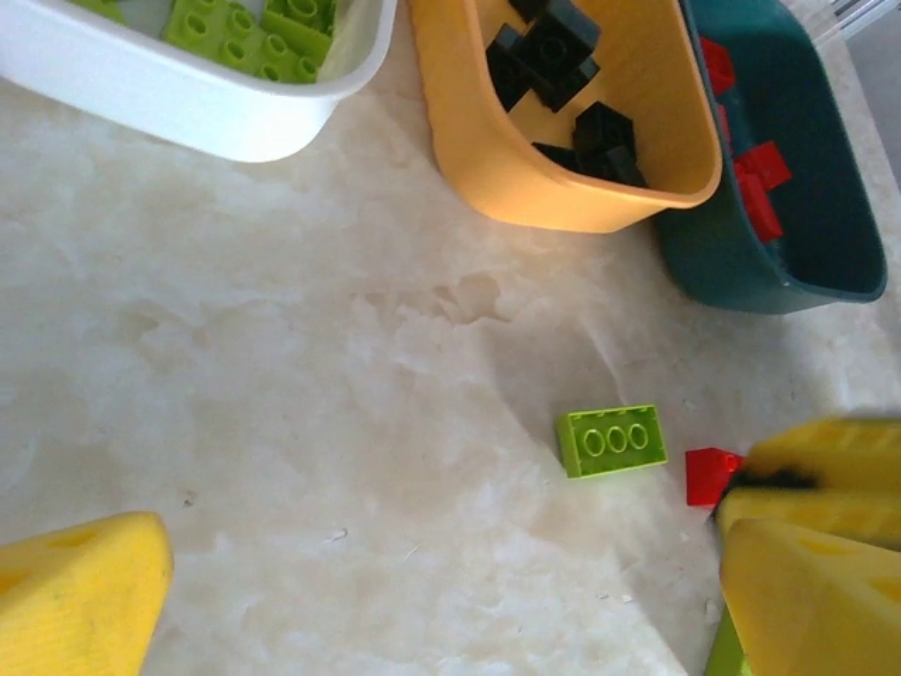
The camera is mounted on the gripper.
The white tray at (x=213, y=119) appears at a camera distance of 20 cm.
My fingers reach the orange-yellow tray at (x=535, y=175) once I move 4 cm to the right, 3 cm up and 18 cm forward.
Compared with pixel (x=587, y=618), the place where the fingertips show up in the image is higher.
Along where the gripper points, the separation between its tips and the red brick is 17 cm.
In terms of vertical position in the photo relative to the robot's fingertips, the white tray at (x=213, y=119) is further up.
